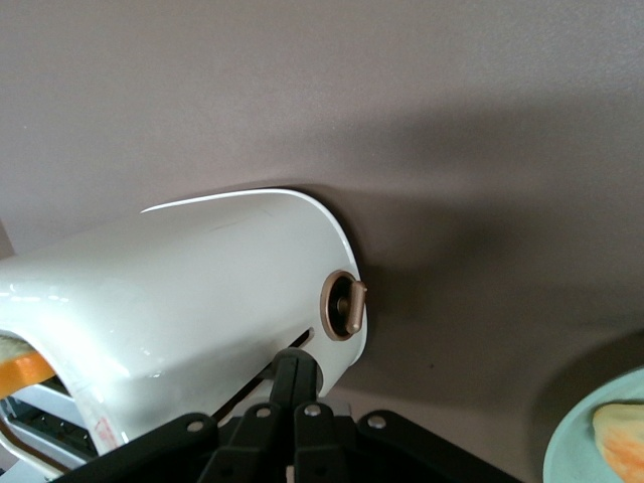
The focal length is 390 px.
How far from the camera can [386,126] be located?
22.0 centimetres

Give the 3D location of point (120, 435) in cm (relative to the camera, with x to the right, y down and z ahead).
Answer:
(-7.4, 6.9, 13.7)

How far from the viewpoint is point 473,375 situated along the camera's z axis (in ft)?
0.80

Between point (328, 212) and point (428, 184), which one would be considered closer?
point (428, 184)

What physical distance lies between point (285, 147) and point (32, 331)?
171 millimetres

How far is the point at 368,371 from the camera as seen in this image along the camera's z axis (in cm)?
28.6

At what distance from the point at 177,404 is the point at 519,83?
0.20 m

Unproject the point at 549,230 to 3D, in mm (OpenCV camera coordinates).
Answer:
(113, -6, 195)

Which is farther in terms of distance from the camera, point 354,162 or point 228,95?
point 228,95

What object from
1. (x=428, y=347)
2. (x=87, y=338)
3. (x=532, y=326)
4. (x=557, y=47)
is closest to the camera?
(x=87, y=338)

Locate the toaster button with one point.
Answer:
(342, 305)

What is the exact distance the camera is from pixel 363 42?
0.691 ft

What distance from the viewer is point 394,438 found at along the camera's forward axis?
97 millimetres

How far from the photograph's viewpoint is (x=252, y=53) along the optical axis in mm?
248

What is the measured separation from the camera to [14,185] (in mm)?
482

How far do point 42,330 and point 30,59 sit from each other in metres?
0.36

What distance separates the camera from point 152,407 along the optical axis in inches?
5.27

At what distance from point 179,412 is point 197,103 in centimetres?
22.3
